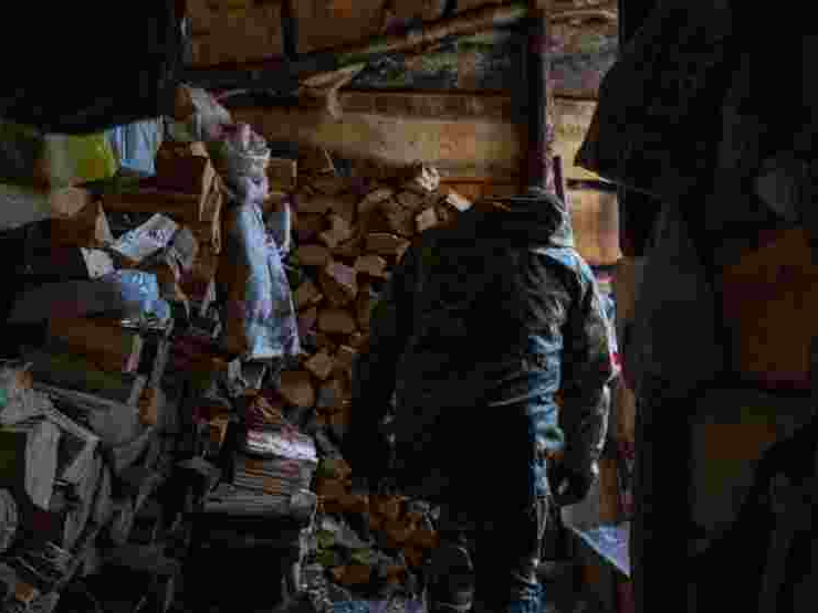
Q: Estimate the distance between the camera and the split log located at x=157, y=203.
A: approximately 2.38 m
Q: how far away is the camouflage trousers located at x=491, y=583 from the camera in this shot
A: approximately 2.33 m
Q: Is the spot at pixel x=517, y=255 less than 4 m away from where the picture was taken?
A: yep
Q: Please tell me the depth of the hanging plastic bag located at x=252, y=255 as seen from the camera.
A: approximately 2.73 m
